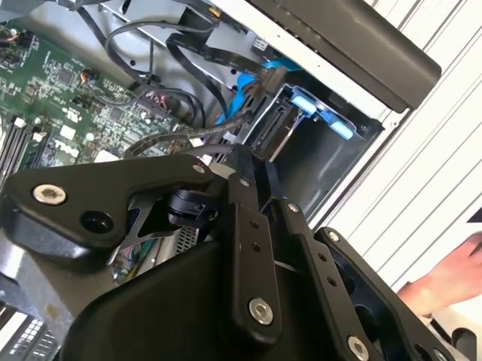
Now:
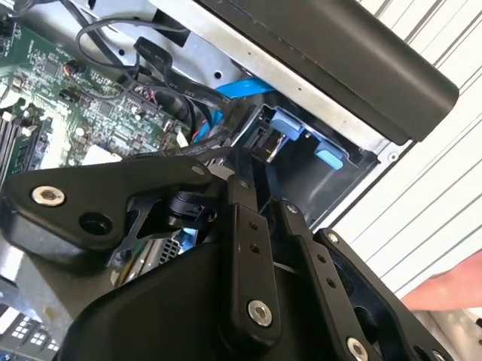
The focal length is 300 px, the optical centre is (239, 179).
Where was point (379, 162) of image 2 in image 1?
[383, 128]
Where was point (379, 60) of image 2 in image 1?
[380, 42]
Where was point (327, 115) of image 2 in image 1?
[341, 88]
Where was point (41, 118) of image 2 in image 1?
[50, 125]
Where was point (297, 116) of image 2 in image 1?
[313, 94]
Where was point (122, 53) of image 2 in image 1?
[133, 64]
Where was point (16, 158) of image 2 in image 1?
[25, 164]
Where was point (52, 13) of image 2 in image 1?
[69, 28]
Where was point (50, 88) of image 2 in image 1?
[63, 96]
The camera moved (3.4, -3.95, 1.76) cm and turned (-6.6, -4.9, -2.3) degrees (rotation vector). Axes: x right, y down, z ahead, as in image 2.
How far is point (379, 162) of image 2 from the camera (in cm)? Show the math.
Same point in image 1: (383, 128)
Lens distortion: small
Without the rotation = (383, 128) rotated by (6.6, 4.9, 2.3) degrees = (423, 95)
Parallax in y = 95 − 162 = -67 px
Pixels from centre = 95 − 179 = -84 px
Depth = (focal length × move down − pixels from centre × move ahead) / parallax = (300 × (-3.95) − (-84) × 1.76) / (-67) = (-1185 − (-147.84)) / (-67) = -1037.16 / (-67) = 15.5 cm
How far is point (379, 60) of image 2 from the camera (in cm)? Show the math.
Same point in image 1: (380, 42)
Lens distortion: small
Without the rotation = (380, 42) rotated by (6.6, 4.9, 2.3) degrees = (430, -3)
Parallax in y = -3 − 60 = -63 px
Pixels from centre = -3 − 179 = -182 px
Depth = (focal length × move down − pixels from centre × move ahead) / parallax = (300 × (-3.95) − (-182) × 1.76) / (-63) = (-1185 − (-320.32)) / (-63) = -864.68 / (-63) = 13.7 cm
